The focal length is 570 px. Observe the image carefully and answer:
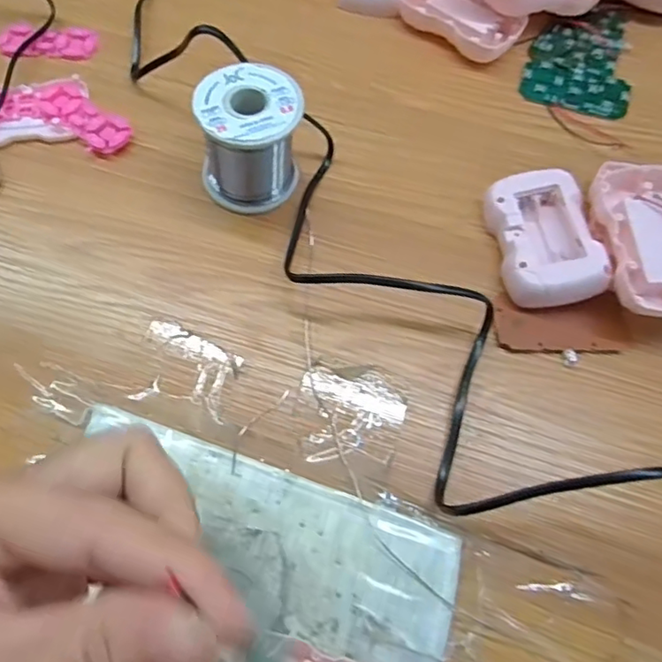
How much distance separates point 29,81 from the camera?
0.390 metres

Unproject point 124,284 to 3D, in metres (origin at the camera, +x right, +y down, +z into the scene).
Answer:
(-0.126, -0.029, 0.334)

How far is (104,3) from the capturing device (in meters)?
0.429

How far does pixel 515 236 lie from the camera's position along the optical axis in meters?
0.356

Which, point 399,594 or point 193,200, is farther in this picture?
point 193,200

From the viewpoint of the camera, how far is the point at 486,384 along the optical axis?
1.083 feet

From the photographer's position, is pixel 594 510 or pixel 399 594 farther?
pixel 594 510

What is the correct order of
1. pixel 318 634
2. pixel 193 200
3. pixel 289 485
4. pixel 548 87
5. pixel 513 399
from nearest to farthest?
1. pixel 318 634
2. pixel 289 485
3. pixel 513 399
4. pixel 193 200
5. pixel 548 87

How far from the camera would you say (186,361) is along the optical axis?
31.9 centimetres

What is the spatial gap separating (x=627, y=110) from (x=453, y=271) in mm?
187

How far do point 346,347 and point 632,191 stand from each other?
0.621ft

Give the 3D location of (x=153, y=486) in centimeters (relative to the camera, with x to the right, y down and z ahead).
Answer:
(-4.9, 4.3, 15.2)

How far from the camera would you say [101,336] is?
31.9 centimetres

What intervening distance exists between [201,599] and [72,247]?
0.283 metres

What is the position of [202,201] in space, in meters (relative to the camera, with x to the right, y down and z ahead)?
(-0.084, -0.084, 0.364)

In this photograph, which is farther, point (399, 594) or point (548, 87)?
point (548, 87)

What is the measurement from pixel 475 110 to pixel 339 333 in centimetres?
20.1

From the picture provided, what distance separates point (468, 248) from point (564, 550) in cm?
17.7

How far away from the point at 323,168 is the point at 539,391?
0.632 feet

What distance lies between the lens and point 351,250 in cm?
36.3

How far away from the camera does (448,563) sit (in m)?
0.285

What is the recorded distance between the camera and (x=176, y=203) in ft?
1.192

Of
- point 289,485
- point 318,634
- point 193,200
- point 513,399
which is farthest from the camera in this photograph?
point 193,200
